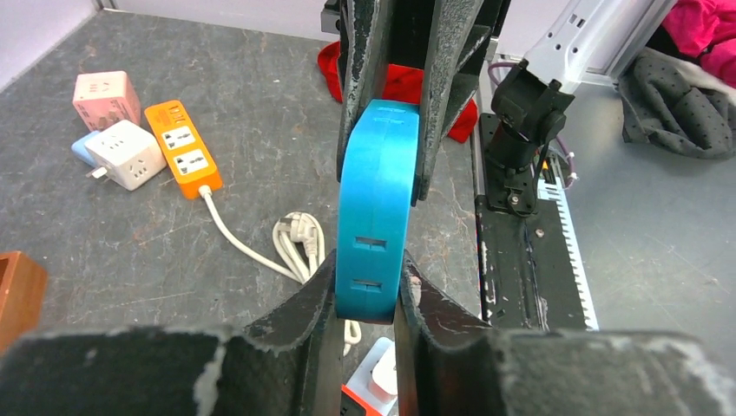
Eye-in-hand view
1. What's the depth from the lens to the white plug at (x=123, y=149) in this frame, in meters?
roughly 0.435 meters
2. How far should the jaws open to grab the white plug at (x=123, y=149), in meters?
roughly 0.082 meters
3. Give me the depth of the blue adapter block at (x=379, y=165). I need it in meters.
roughly 0.083 meters
